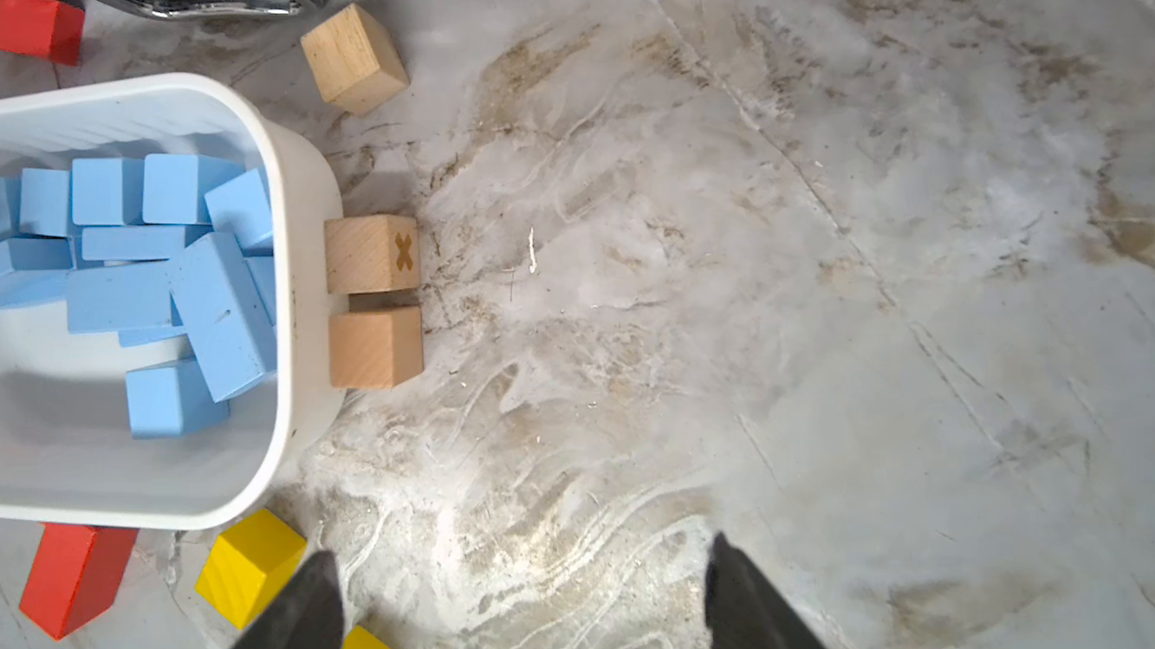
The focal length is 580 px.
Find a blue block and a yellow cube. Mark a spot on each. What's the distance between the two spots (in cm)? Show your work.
Blue block: at (219, 301), depth ≈ 24.8 cm
Yellow cube: at (259, 547), depth ≈ 26.6 cm
Difference across the image ≈ 10.6 cm
Depth difference = 26.6 − 24.8 = 1.8 cm
Distance = √(difference across the image² + depth difference²) = √(10.6² + 1.8²) = 10.8 cm
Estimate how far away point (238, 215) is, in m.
0.260
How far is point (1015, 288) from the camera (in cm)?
21.3
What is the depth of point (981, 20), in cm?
21.5
